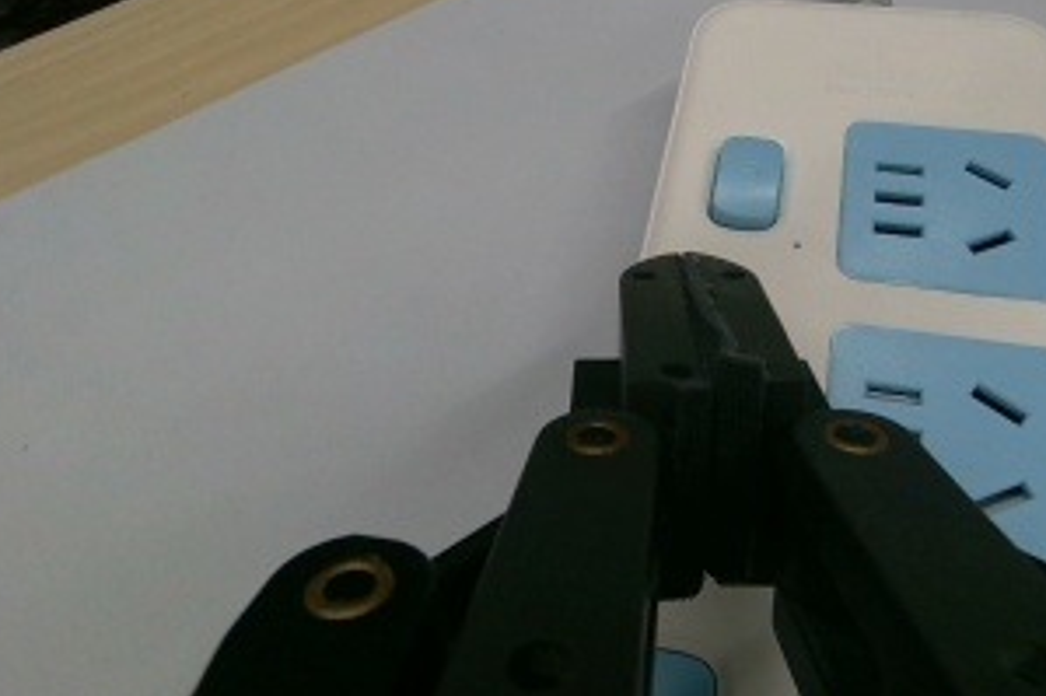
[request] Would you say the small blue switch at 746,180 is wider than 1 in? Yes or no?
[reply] no
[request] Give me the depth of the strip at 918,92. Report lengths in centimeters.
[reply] Estimated at 13.9 cm.
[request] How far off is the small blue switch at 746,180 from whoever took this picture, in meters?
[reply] The camera is 0.130 m from the small blue switch at 746,180.
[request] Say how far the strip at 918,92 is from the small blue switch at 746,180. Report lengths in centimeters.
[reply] It comes to 3.9 cm.
